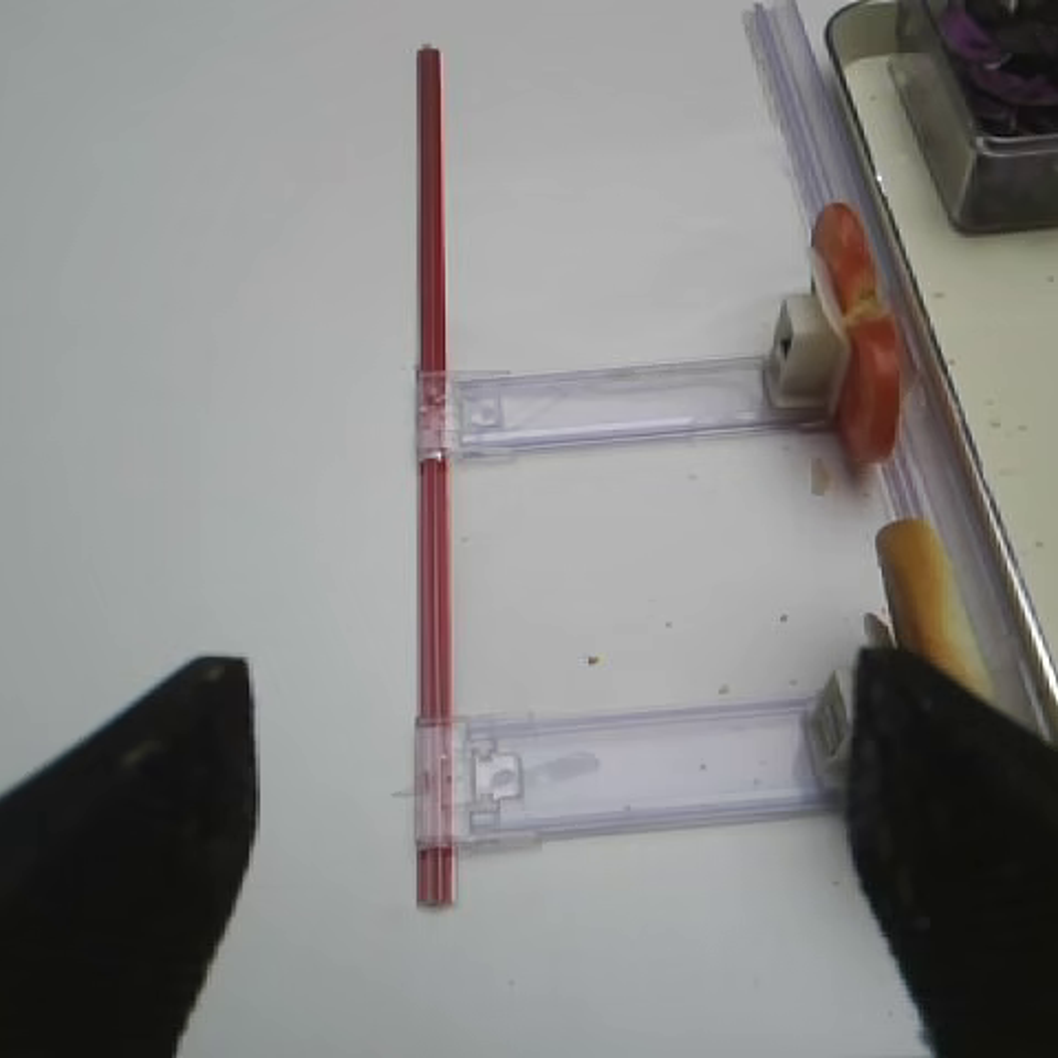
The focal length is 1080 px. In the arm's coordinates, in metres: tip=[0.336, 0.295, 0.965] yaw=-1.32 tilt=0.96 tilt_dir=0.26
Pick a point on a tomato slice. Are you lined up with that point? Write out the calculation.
Tomato slice: at (867, 406)
Where the gripper would land, going straight down: (555, 1003)
Offset right in the image ≈ 0.102 m
Offset up in the image ≈ 0.165 m
Image right, in the arm's axes = (cos(yaw), sin(yaw)) = (cos(-1.32), sin(-1.32)) = (0.248, -0.969)
Image up, in the arm's axes = (-sin(yaw), cos(yaw)) = (0.969, 0.248)
Move = offset right × image right + offset up × image up = 0.102 × (0.248, -0.969) + 0.165 × (0.969, 0.248) = (0.185, -0.058) m
New position = tip + move = (0.336, 0.295) + (0.185, -0.058) = (0.521, 0.237) m
Length of the move = √(0.185² + (-0.058)²) = 0.194 m
Lined up (within 0.02 m)? 0.194 ≥ 0.02, so no
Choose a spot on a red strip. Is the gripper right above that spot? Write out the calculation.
Red strip: at (437, 633)
Where the gripper would land, going straight down: (555, 1003)
Offset right in the image ≈ -0.038 m
Offset up in the image ≈ 0.111 m
Image right, in the arm's axes = (cos(yaw), sin(yaw)) = (cos(-1.32), sin(-1.32)) = (0.248, -0.969)
Image up, in the arm's axes = (-sin(yaw), cos(yaw)) = (0.969, 0.248)
Move = offset right × image right + offset up × image up = -0.038 × (0.248, -0.969) + 0.111 × (0.969, 0.248) = (0.098, 0.064) m
New position = tip + move = (0.336, 0.295) + (0.098, 0.064) = (0.434, 0.359) m
Length of the move = √(0.098² + 0.064²) = 0.117 m
Lined up (within 0.02 m)? 0.117 ≥ 0.02, so no
